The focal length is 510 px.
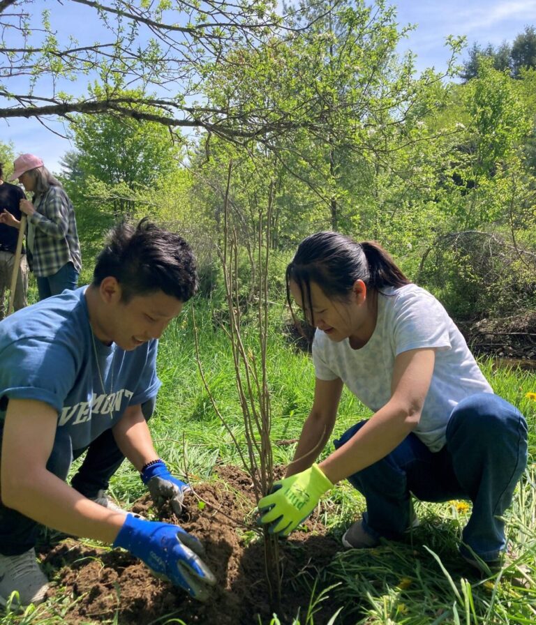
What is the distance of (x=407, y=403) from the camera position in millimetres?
1475

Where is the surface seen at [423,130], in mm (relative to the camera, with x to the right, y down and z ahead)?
(1705, -2004, 5586)

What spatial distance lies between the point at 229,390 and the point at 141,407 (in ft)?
5.33

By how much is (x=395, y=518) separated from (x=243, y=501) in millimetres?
622

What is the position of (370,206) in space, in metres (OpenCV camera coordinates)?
(1.51, -1.57, 7.48)

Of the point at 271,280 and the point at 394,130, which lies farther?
the point at 271,280

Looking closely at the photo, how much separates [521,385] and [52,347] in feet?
10.2

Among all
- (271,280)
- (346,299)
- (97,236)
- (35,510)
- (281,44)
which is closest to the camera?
(35,510)

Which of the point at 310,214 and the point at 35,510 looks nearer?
the point at 35,510

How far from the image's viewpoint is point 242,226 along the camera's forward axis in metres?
2.55

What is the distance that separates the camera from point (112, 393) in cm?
181

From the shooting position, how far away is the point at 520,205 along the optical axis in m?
10.3

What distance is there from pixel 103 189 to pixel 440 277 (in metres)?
6.81

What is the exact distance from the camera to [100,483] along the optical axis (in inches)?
80.7

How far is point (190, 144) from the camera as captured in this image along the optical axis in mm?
5527

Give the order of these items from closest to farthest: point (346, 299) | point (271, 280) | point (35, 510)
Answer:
point (35, 510), point (346, 299), point (271, 280)

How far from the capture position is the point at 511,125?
12.8 m

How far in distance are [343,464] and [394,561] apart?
0.55 meters

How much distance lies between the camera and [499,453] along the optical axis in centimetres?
157

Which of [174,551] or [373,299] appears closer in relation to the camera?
[174,551]

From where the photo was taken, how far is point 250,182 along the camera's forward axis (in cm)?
591

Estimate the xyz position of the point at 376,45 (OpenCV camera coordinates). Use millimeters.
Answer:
(1253, -3082, 5875)

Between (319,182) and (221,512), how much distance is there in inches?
200
